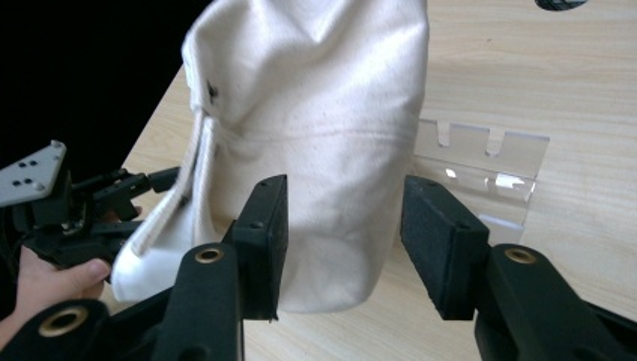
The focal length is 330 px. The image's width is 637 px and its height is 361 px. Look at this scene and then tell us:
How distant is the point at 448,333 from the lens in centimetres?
25.4

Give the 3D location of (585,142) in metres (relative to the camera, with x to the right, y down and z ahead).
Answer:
(0.219, -0.031, 0.265)

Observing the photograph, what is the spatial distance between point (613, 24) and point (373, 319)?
338mm

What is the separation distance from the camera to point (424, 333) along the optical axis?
0.857 feet

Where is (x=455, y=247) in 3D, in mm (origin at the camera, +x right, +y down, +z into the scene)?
(30, 15, 71)

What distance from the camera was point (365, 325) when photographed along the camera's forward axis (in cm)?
28.3

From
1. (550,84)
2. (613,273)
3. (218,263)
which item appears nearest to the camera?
(218,263)

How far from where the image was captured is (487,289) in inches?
2.74

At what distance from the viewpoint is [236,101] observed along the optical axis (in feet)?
0.51

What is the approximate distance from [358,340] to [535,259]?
0.806 feet

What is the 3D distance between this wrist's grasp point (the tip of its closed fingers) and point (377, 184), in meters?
0.04

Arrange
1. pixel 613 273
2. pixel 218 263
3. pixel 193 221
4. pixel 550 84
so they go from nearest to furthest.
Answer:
1. pixel 218 263
2. pixel 193 221
3. pixel 613 273
4. pixel 550 84

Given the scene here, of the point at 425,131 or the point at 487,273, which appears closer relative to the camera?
the point at 487,273

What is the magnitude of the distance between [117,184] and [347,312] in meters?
0.25

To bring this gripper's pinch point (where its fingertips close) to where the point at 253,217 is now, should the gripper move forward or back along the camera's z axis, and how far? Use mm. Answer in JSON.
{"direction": "back", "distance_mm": 36}

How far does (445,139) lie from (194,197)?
8.46 inches

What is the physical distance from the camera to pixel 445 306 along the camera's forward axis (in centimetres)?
7.5

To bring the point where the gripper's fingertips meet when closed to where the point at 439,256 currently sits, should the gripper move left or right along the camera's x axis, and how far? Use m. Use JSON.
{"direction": "right", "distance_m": 0.020}

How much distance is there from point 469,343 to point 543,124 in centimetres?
19.6

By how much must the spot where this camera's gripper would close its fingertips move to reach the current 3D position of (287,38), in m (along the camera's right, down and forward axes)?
(-0.022, -0.070, 0.034)

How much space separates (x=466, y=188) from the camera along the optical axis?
29.0 cm

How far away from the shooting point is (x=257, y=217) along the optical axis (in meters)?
0.08

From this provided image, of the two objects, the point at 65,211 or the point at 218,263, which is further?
the point at 65,211

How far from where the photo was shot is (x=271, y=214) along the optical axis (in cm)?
7.8

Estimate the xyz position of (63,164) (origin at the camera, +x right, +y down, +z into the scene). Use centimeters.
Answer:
(-21.3, -1.3, 27.1)

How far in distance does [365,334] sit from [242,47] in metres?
0.24
